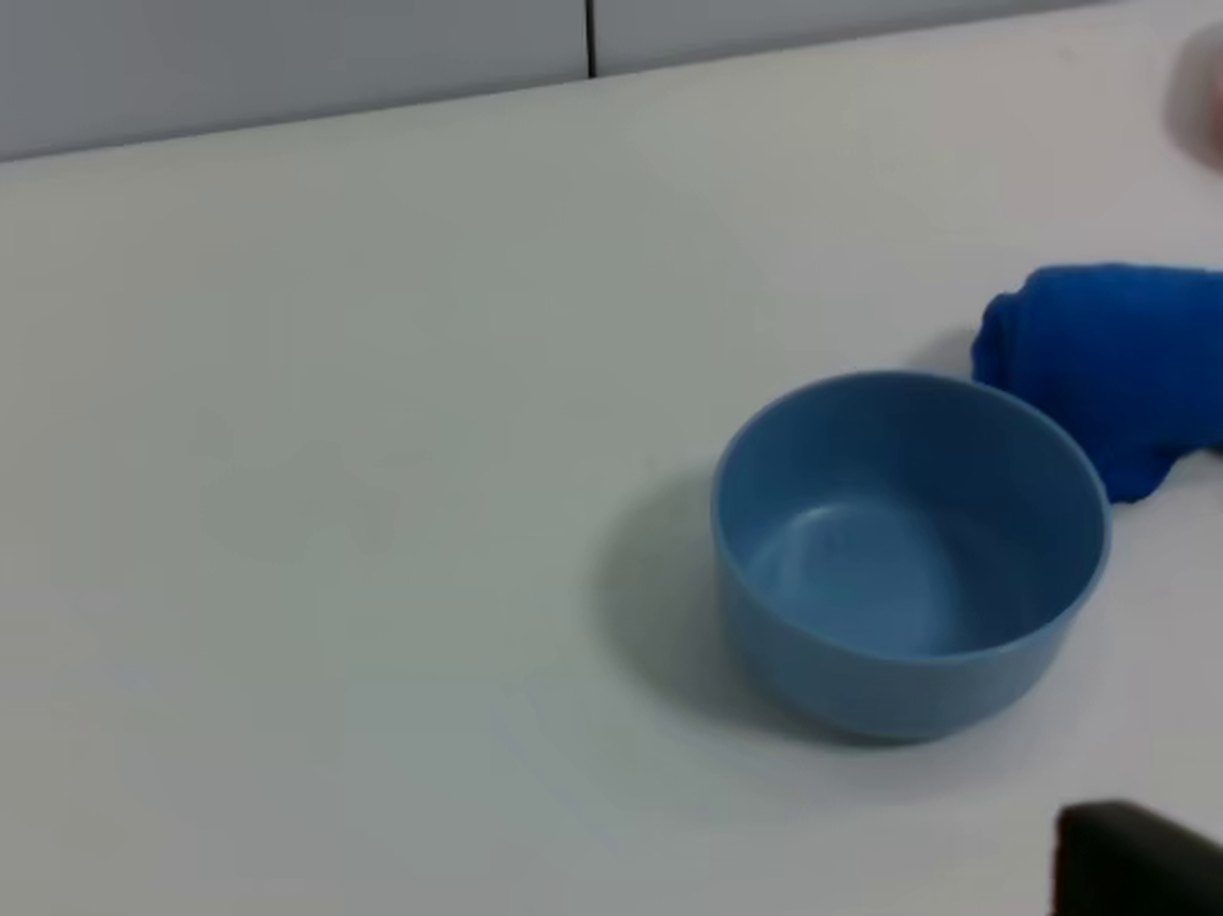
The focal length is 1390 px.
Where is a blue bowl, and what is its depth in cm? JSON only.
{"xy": [912, 553], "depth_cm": 46.0}
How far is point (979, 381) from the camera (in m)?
0.48
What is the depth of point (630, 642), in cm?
45.8
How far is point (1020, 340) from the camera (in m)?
0.46
